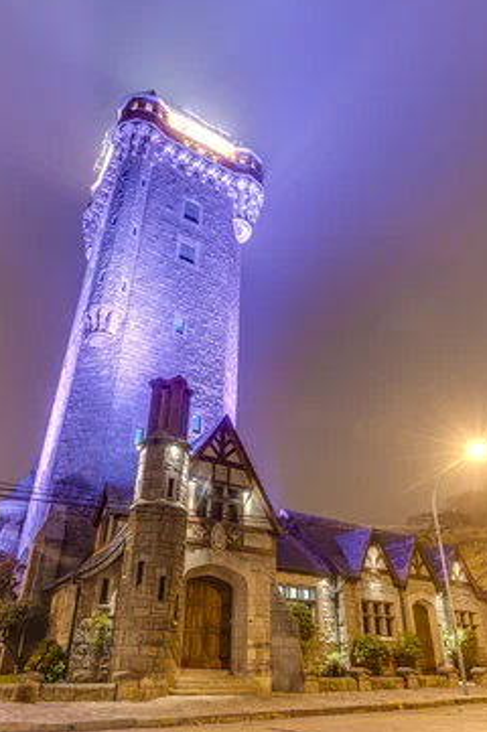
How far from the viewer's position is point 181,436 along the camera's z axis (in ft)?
55.6

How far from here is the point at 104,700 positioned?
453 inches

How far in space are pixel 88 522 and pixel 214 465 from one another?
8.71 metres

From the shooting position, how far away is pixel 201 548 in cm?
1651

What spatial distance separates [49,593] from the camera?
820 inches

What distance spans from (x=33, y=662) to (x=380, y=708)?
36.0 feet

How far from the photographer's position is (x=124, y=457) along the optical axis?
84.8 feet

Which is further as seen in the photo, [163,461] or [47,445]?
[47,445]

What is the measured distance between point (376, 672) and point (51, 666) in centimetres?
1306

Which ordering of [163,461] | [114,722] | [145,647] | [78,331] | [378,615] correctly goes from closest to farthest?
[114,722], [145,647], [163,461], [378,615], [78,331]

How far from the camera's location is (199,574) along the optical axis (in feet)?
54.4

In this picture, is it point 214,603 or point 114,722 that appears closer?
point 114,722

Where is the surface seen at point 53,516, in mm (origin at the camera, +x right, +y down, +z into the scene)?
(-9130, 7156, 22811)

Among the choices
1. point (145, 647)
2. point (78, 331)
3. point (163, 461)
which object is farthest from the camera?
point (78, 331)

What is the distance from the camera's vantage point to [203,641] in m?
16.0

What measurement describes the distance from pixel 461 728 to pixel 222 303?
2926 centimetres

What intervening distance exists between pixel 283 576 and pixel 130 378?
45.2 feet

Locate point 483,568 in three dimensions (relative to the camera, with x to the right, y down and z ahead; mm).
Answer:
(14942, 12705, 30961)

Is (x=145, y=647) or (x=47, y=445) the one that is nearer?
(x=145, y=647)

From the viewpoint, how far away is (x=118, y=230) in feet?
110

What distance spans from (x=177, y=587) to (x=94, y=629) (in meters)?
2.83

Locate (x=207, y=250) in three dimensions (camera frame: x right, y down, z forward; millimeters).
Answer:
(-2774, -8590, 36850)

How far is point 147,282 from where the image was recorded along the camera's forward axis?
31.7 meters
